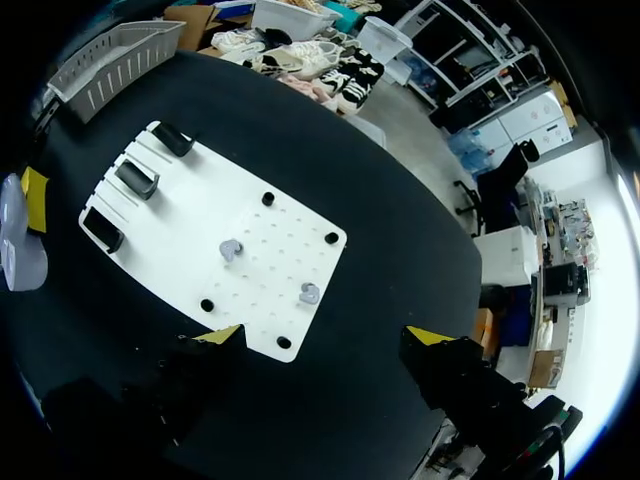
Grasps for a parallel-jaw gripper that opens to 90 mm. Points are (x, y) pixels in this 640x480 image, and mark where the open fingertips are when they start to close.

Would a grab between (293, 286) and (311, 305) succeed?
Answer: Yes

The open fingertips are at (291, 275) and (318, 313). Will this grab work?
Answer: Yes

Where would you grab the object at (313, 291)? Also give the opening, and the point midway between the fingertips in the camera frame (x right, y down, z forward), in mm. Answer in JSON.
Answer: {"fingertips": [[294, 281], [312, 310]], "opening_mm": 34, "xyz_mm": [-20, 44, 202]}

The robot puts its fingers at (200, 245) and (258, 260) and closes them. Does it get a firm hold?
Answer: Yes

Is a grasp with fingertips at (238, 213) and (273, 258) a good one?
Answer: No

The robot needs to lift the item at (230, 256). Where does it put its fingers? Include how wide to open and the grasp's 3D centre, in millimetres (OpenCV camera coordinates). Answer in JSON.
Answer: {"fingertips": [[210, 245], [245, 261]], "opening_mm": 37, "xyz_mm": [-88, 2, 179]}

